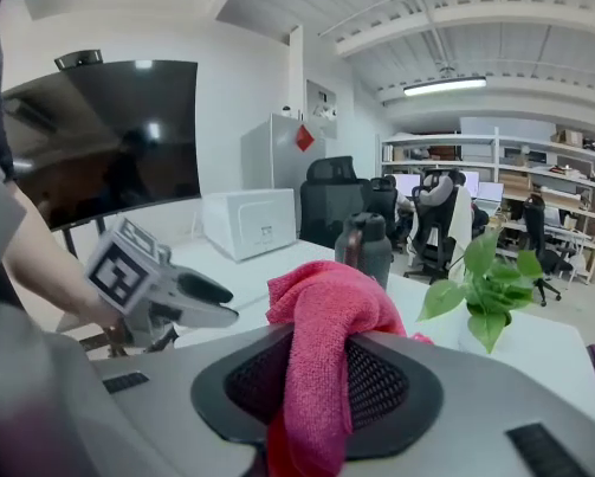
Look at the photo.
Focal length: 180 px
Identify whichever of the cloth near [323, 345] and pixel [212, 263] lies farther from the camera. Pixel [212, 263].
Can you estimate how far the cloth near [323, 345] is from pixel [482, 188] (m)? 2.766 m.
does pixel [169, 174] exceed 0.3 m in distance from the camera Yes.
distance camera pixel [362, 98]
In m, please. 2.377 m.
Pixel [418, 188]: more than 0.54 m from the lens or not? Yes.
